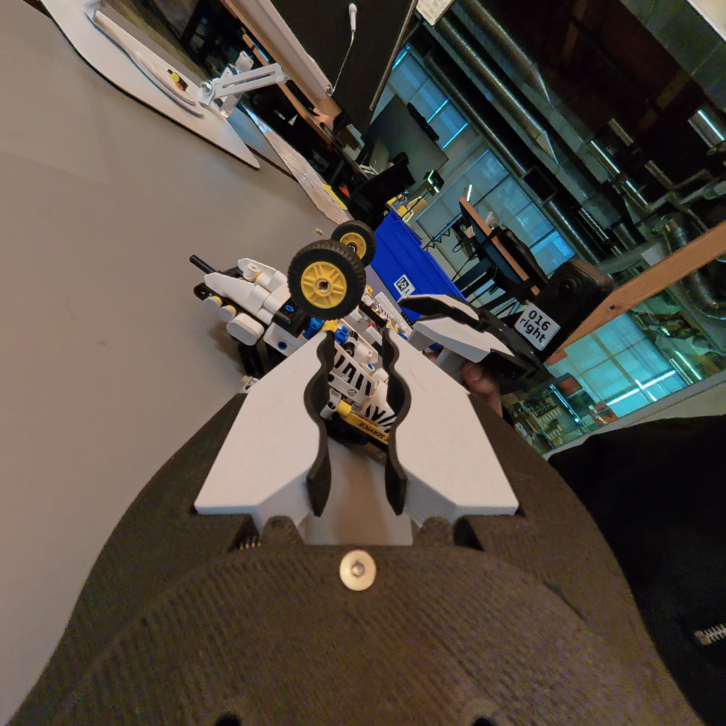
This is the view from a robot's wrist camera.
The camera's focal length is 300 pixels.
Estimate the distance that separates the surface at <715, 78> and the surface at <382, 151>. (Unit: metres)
2.60 m
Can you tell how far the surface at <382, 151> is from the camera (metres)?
3.47 m
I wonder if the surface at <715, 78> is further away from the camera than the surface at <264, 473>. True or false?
true
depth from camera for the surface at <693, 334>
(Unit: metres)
4.31 m
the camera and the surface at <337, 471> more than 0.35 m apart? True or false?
false
